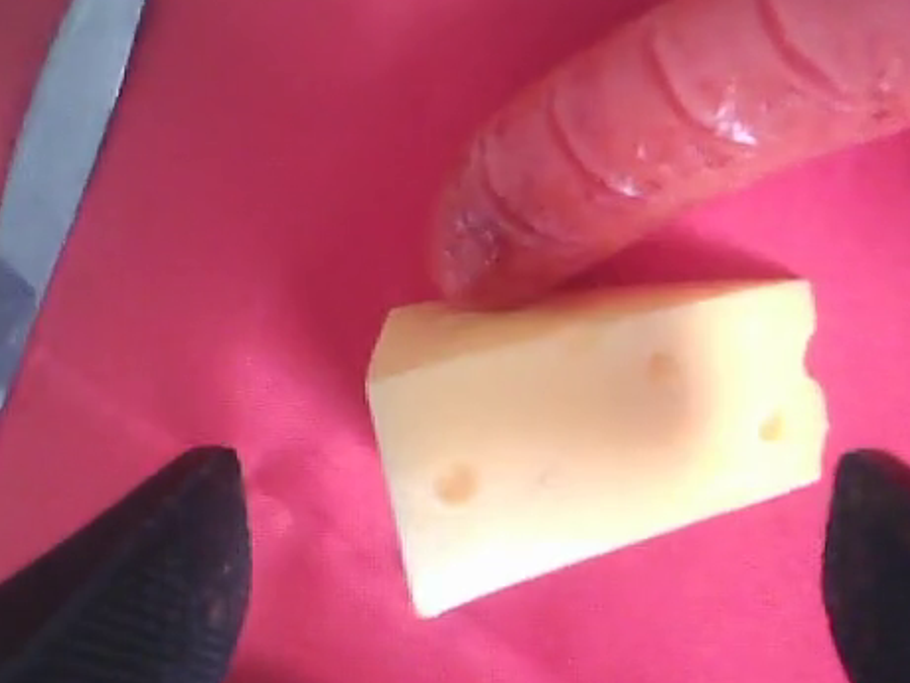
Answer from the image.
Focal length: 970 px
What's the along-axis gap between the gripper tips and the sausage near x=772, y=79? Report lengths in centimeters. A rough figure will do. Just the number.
2
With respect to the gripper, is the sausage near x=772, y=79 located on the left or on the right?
right
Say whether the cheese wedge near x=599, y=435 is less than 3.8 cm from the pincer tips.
Yes.
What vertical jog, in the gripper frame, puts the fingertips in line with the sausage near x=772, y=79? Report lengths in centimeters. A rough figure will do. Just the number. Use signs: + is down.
-5
